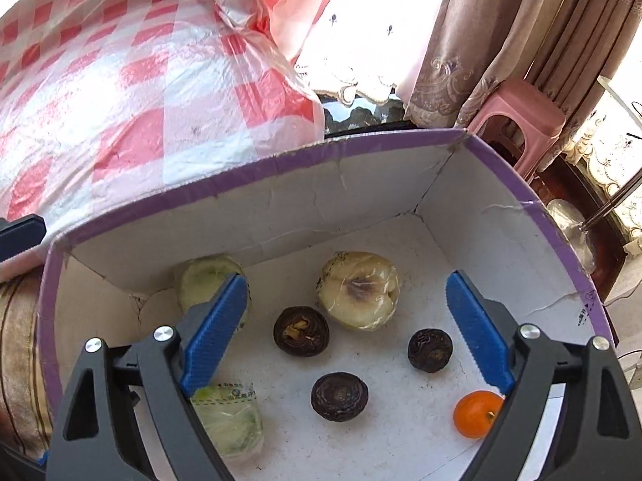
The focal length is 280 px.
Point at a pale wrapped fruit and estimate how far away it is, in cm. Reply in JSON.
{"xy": [359, 290], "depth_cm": 20.0}
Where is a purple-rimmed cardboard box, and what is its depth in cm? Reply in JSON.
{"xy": [267, 170], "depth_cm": 15.3}
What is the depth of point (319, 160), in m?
0.17
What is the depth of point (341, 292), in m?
0.20
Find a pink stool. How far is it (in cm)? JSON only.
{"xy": [517, 116], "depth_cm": 78.7}
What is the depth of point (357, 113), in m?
1.15
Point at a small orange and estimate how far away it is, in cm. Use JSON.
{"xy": [477, 412], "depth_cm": 15.0}
